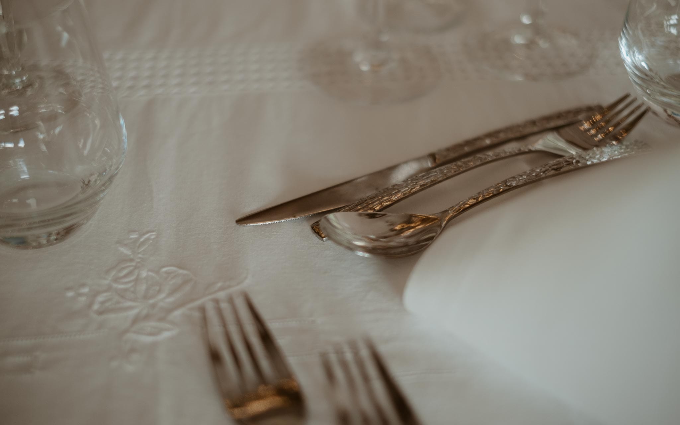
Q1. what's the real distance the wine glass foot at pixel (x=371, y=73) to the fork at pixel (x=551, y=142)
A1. Around 11.5 cm.

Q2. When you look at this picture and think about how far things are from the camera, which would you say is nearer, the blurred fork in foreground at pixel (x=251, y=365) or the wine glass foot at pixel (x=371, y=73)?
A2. The blurred fork in foreground.

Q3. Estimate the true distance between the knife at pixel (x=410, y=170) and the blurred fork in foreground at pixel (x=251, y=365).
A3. Around 13.7 cm.

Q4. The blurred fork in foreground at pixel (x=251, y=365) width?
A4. Around 2.7 cm.

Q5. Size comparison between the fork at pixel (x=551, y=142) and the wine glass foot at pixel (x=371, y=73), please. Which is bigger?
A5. The fork.

